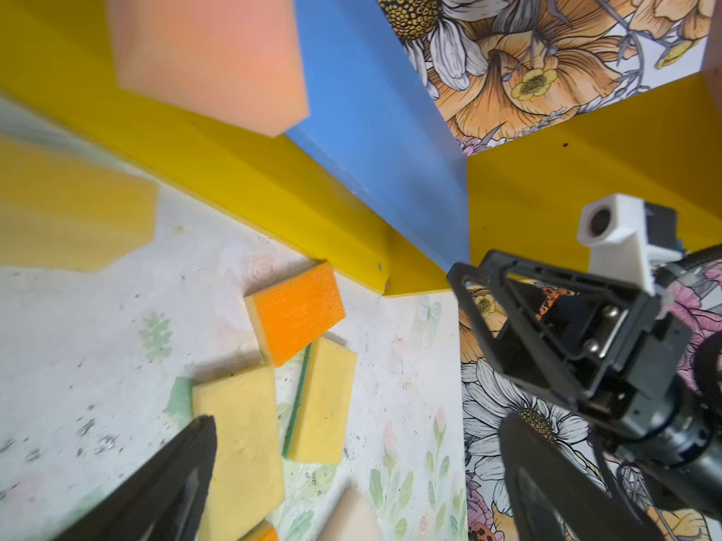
Please determine how far apart pixel [306, 469] and the small yellow sponge at [31, 206] are. I need it in m. I'd say 0.321 meters.
Checking: how far is the small yellow sponge at [31, 206] from my camera right now (m)? Its depth is about 0.112 meters.
Is the peach sponge at [209, 61] more than 0.2 meters from where the picture was taken? True or false? False.
Could you estimate how far pixel [263, 431] is from the camera (m)? Depth: 0.278 meters.
Find the distance between pixel [20, 64] and the camera. I need it in m. I'd say 0.183 meters.
Depth reading at pixel [362, 225] (m)? 0.455 meters or so.
